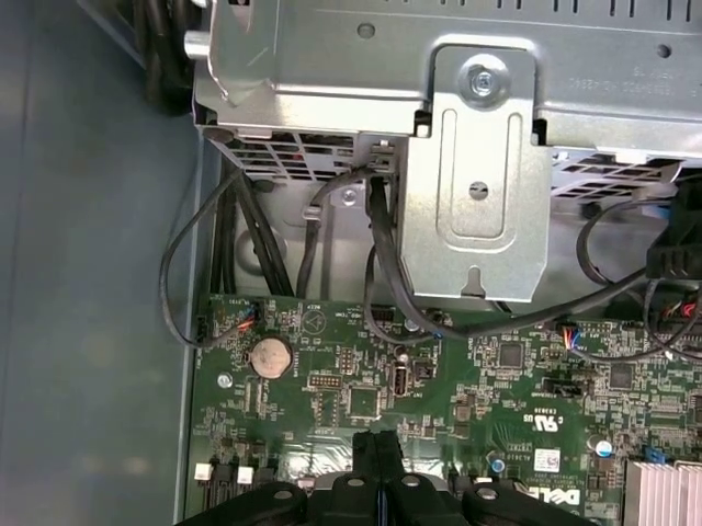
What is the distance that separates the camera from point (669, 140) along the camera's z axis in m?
0.146

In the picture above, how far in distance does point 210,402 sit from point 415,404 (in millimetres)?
106

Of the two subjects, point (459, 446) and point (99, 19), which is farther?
point (459, 446)

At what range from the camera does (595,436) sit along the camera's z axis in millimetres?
222

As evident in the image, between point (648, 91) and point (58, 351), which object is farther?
point (648, 91)

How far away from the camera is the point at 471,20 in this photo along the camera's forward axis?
143 millimetres

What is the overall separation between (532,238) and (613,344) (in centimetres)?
12.2

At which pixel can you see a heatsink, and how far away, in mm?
[664, 487], 214 mm

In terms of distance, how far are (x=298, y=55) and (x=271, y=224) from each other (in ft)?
0.372

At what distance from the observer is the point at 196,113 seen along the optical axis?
148 mm

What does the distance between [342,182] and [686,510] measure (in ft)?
0.768

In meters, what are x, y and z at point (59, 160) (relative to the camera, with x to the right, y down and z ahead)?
(-0.080, -0.030, 0.119)

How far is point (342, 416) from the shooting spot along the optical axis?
22.4cm

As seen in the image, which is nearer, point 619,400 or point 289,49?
point 289,49

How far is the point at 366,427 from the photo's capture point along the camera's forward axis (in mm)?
223

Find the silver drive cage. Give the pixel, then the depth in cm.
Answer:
(483, 164), 14.3 cm

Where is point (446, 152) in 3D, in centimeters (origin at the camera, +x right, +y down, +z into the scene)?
(3.2, -3.8, 14.3)

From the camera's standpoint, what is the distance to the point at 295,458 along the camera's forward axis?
223 mm

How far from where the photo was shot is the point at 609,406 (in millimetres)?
223
